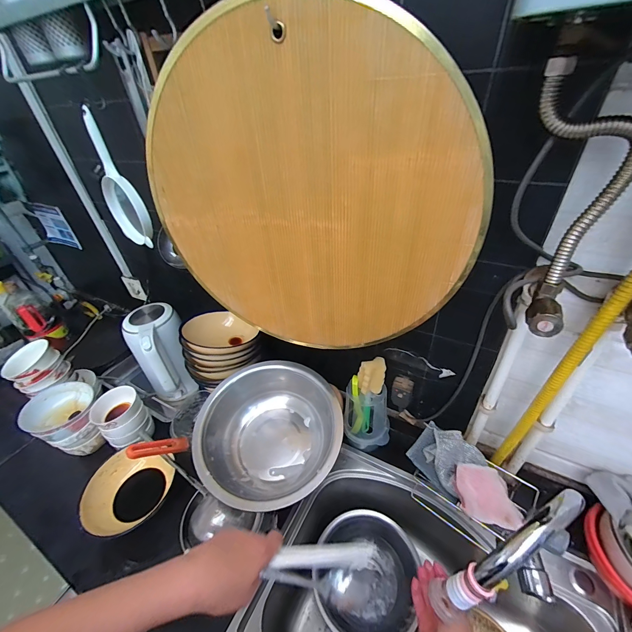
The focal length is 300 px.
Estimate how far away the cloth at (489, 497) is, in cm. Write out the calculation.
Opposite edges: (471, 464), (507, 530)
Physical span: about 12.6 cm
Span in the image = sqrt((507 - 471)^2 + (530 - 464)^2) = 75 px
Distance = focal length * physical span / span in the image = 300 * 12.6 / 75 = 50.4 cm
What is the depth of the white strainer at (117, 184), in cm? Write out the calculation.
Opposite edges: (82, 118), (153, 243)
Physical span: about 25.4 cm
Span in the image = sqrt((153 - 82)^2 + (243 - 118)^2) = 144 px
Distance = focal length * physical span / span in the image = 300 * 25.4 / 144 = 52.9 cm
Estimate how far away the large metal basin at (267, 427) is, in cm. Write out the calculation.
Opposite edges: (192, 433), (343, 433)
Physical span: about 30.9 cm
Span in the image = 343 - 192 = 151 px
Distance = focal length * physical span / span in the image = 300 * 30.9 / 151 = 61.4 cm
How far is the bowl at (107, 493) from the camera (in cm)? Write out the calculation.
Opposite edges: (159, 455), (89, 534)
Physical span: about 23.6 cm
Span in the image = sqrt((159 - 89)^2 + (534 - 455)^2) = 106 px
Distance = focal length * physical span / span in the image = 300 * 23.6 / 106 = 66.8 cm
